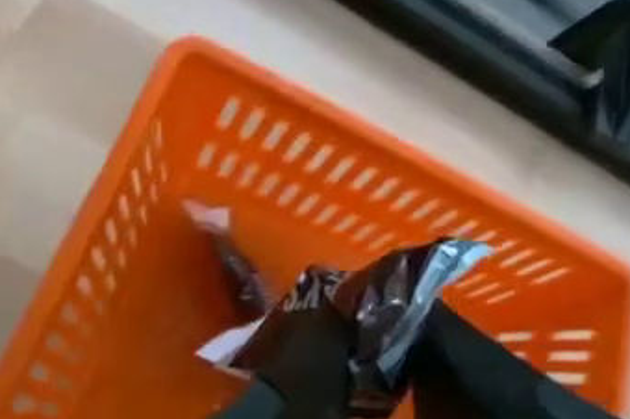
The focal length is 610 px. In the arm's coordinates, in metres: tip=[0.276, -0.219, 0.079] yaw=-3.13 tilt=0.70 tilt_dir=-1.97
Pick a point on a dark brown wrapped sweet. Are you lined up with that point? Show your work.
Dark brown wrapped sweet: at (367, 306)
Where the gripper would land, going straight down: (279, 362)
Offset right in the image ≈ -0.008 m (measured in the arm's xy plane; from this camera angle, the point appears right of the landing spot)
Offset up in the image ≈ 0.004 m
Image right, in the arm's axes = (cos(yaw), sin(yaw)) = (cos(-3.13), sin(-3.13)) = (-1.000, -0.012)
Image up, in the arm's axes = (-sin(yaw), cos(yaw)) = (0.012, -1.000)
Move = offset right · image right + offset up · image up = -0.008 · (-1.000, -0.012) + 0.004 · (0.012, -1.000) = (0.008, -0.004) m
Goal = tip + move = (0.276, -0.219) + (0.008, -0.004) = (0.284, -0.223) m
Distance to move = √(0.008² + (-0.004)²) = 0.009 m
Lined up (within 0.02 m)? 0.009 < 0.02, so yes
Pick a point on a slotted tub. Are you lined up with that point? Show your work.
Slotted tub: at (176, 293)
Where the gripper would land, going straight down: (279, 362)
Offset right in the image ≈ -0.033 m
Offset up in the image ≈ 0.019 m
Image right, in the arm's axes = (cos(yaw), sin(yaw)) = (cos(-3.13), sin(-3.13)) = (-1.000, -0.012)
Image up, in the arm's axes = (-sin(yaw), cos(yaw)) = (0.012, -1.000)
Move = offset right · image right + offset up · image up = -0.033 · (-1.000, -0.012) + 0.019 · (0.012, -1.000) = (0.033, -0.019) m
Goal = tip + move = (0.276, -0.219) + (0.033, -0.019) = (0.309, -0.238) m
Distance to move = √(0.033² + (-0.019)²) = 0.038 m
Lined up (within 0.02 m)? 0.038 ≥ 0.02, so no
